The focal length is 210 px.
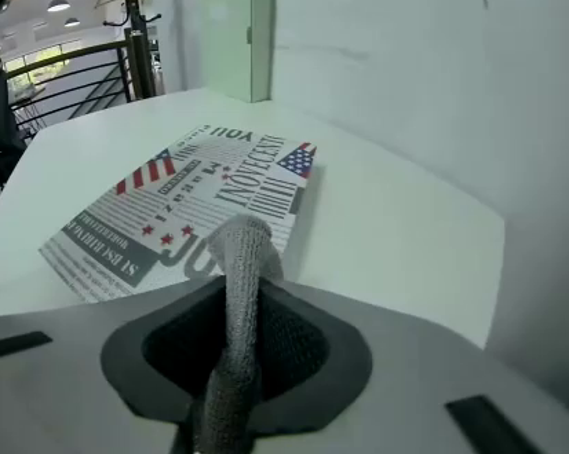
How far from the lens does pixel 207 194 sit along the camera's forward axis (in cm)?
17.2

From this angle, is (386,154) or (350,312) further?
(386,154)

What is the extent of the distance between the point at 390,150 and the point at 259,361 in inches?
14.64

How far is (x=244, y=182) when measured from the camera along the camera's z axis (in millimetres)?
189

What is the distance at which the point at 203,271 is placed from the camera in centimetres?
12.7

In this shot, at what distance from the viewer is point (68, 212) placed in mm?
160

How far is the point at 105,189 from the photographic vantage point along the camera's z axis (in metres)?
0.193

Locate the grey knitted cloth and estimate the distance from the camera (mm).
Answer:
(237,312), 97 mm

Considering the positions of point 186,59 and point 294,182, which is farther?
point 186,59

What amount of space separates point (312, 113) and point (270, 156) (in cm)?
27.2

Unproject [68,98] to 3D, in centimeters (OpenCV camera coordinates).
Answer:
(-261.5, -146.4, 138.1)

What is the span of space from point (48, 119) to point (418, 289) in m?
3.470

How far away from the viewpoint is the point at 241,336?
0.096 metres

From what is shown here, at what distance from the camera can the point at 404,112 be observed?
0.967ft

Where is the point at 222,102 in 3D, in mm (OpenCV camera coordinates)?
(-148, -309, 444)

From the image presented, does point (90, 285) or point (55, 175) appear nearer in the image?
point (90, 285)

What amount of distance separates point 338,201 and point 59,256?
0.868 feet

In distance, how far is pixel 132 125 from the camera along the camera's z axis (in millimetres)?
316
